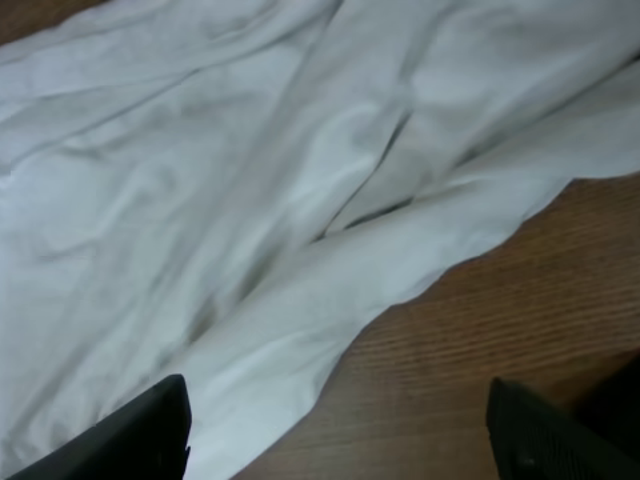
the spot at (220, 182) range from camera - 212 mm.
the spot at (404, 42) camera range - 167 mm.
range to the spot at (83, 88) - 219 mm.
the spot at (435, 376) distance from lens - 209 mm.
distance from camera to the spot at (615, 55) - 146 mm.
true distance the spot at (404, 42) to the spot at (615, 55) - 76 mm.
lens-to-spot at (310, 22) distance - 176 mm.
